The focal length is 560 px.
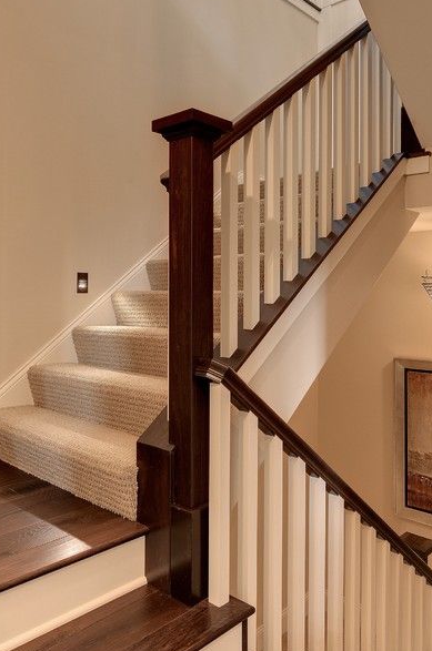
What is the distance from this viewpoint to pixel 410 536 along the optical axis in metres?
2.83

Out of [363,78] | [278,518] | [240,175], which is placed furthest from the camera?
[240,175]

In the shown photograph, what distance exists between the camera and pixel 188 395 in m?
1.58

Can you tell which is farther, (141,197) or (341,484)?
(141,197)

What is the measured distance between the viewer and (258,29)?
383 cm

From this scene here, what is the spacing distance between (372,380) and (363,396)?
14 centimetres

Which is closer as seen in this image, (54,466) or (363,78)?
(54,466)

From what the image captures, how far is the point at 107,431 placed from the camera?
2.11 m

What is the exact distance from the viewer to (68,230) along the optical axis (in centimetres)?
271

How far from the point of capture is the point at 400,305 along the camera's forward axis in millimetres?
3840

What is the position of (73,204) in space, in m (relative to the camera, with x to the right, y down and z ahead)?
(-0.71, -0.61, 2.73)

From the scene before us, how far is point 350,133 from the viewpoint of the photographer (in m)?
2.34

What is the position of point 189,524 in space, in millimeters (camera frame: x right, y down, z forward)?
(-75, 548, 1583)

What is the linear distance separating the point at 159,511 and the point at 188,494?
0.42 feet

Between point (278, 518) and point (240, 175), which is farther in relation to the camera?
point (240, 175)

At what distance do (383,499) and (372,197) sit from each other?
243 cm

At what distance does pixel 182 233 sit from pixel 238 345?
0.44 metres

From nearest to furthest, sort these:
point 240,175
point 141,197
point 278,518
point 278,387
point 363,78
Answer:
point 278,518, point 278,387, point 363,78, point 141,197, point 240,175

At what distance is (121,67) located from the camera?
114 inches

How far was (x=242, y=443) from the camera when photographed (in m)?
1.66

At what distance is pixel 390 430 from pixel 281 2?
3243 mm

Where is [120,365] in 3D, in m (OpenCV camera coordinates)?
(-0.43, 0.17, 2.50)

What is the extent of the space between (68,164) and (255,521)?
1.90 m
